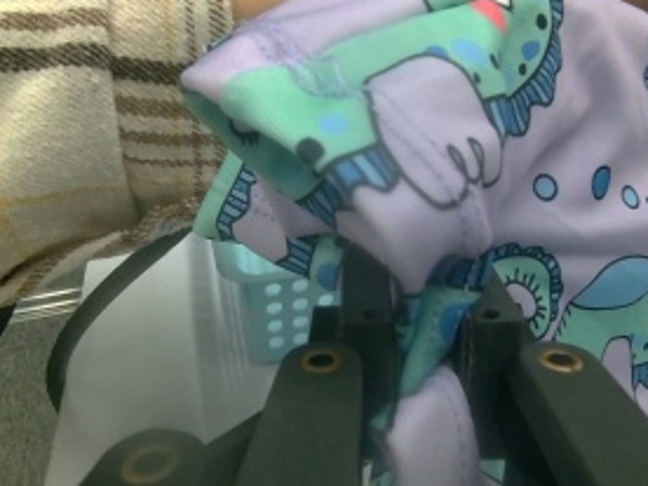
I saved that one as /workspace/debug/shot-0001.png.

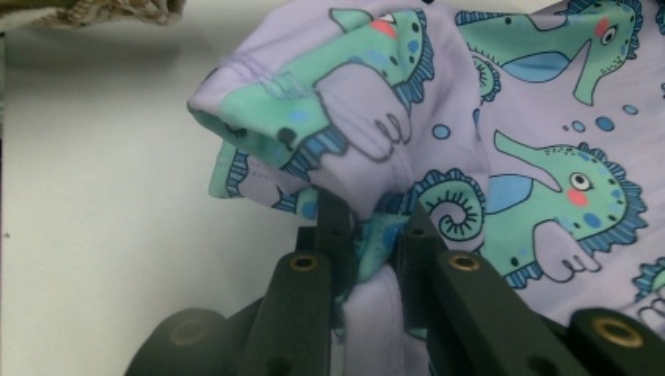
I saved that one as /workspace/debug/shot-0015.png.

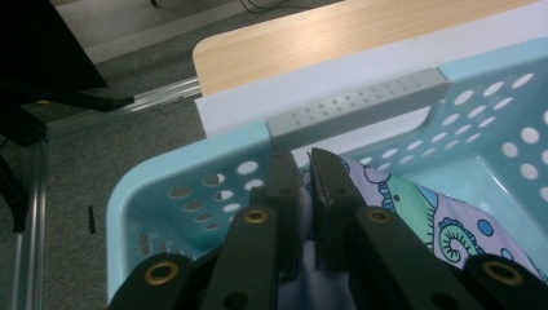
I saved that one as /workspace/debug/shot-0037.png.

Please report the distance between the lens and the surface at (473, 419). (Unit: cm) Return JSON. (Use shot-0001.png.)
{"answer_cm": 7.9}
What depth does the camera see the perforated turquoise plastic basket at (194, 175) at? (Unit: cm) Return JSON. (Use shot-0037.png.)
{"answer_cm": 11.2}
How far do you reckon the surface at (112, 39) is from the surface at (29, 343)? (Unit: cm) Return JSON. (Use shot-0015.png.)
{"answer_cm": 18.2}
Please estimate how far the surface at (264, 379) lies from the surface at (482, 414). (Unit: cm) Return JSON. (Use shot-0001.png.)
{"answer_cm": 26.1}
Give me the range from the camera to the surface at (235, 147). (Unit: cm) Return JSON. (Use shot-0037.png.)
{"answer_cm": 11.1}
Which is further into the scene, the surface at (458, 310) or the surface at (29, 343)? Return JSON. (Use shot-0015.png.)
{"answer": "surface at (29, 343)"}
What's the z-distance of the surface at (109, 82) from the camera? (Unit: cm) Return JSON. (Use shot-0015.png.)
{"answer_cm": 19.8}
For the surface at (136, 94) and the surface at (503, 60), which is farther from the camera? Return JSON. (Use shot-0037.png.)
{"answer": "surface at (136, 94)"}
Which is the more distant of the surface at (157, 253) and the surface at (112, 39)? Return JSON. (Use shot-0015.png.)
{"answer": "surface at (112, 39)"}
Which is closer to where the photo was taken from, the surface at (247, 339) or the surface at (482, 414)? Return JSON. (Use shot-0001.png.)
{"answer": "surface at (482, 414)"}
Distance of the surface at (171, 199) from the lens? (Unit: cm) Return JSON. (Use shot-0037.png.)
{"answer_cm": 11.9}
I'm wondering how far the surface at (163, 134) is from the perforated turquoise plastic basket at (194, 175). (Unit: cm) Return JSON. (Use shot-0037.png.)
{"answer_cm": 96.5}
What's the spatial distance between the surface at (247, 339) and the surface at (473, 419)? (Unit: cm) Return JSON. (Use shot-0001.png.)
{"answer_cm": 25.2}
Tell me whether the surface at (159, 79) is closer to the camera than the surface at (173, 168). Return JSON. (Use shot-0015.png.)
{"answer": false}
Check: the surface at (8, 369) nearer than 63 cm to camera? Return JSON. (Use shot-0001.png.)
{"answer": false}
